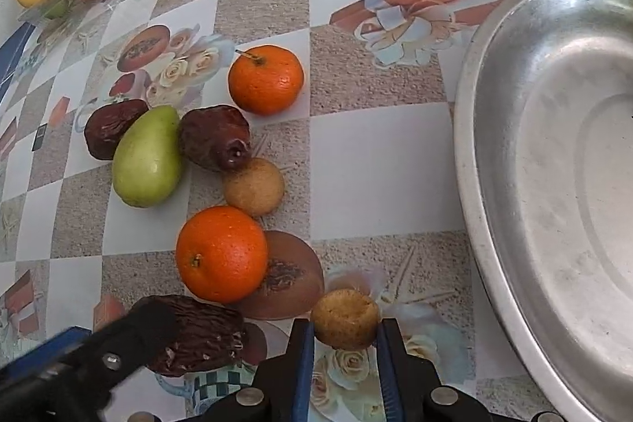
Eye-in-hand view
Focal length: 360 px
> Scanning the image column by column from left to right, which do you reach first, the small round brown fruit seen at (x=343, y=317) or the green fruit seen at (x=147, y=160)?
The green fruit.
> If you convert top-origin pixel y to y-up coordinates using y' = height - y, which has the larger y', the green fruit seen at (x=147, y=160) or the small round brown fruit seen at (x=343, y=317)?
The green fruit.
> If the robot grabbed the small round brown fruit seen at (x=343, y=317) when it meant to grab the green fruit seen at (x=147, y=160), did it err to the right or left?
Right.
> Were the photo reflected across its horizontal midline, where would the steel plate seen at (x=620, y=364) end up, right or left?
Right.
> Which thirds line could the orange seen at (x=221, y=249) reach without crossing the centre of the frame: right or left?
Left.
